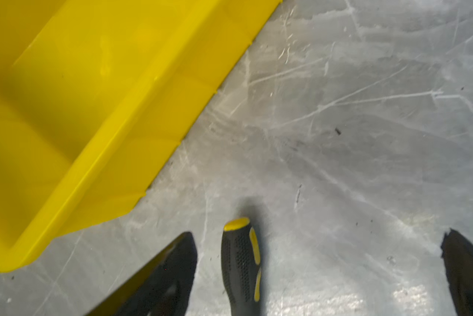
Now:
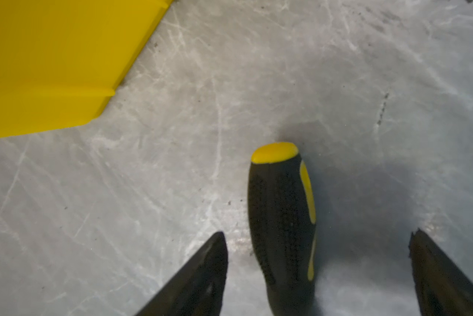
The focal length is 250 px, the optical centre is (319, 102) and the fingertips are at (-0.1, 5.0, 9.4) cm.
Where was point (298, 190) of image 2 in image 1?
[247, 244]
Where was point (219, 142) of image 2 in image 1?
[206, 219]
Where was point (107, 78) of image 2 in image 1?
[143, 186]
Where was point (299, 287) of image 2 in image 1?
[249, 303]
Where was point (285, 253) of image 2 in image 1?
[240, 281]
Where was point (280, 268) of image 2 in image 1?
[238, 292]
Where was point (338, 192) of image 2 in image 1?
[275, 245]
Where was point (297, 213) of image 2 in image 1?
[247, 257]
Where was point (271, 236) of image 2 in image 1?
[232, 274]
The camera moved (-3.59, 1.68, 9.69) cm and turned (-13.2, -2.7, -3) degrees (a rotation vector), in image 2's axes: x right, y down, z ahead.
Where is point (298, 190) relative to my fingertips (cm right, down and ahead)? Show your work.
In image 1: (247, 244)
Lens distortion: small
With the camera's turn undone = (247, 244) rotated by (13.2, 2.7, 3) degrees = (260, 171)
Shift in x = 260 − 298 = -38 px
Pixels from centre = 260 − 319 = -59 px
Depth = (focal length × move right − pixels from centre × move ahead) / shift = (250 × (-3.59) − (-59) × 9.69) / (-38) = (-897.5 − (-571.71)) / (-38) = -325.79 / (-38) = 8.6 cm
Right of the camera ≈ -0.7 cm
Down from the camera ≈ 2.8 cm
From the fingertips = (right, down, depth) − fingertips = (-0.7, 2.8, 8.6) − (-0.1, 5.0, 9.4) = (-0.6, -2.2, -0.8) cm
Would the fingertips close on that exact spot? no
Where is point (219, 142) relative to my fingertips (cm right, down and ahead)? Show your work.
In image 1: (206, 219)
Lens distortion: small
With the camera's turn undone = (206, 219) rotated by (13.2, 2.7, 3) degrees = (223, 148)
Shift in y = 148 − 142 = 6 px, too small to triangulate
Depth ≈ 11.2 cm
Right of the camera = (x − centre x) × depth / focal length = (219 − 319) × 11.2 / 250 = -4.5 cm
Down from the camera = (y − centre y) × depth / focal length = (142 − 102) × 11.2 / 250 = 1.8 cm
From the fingertips = (right, down, depth) − fingertips = (-4.5, 1.8, 11.2) − (-0.1, 5.0, 9.4) = (-4.4, -3.2, 1.8) cm
Would the fingertips close on that exact spot? no
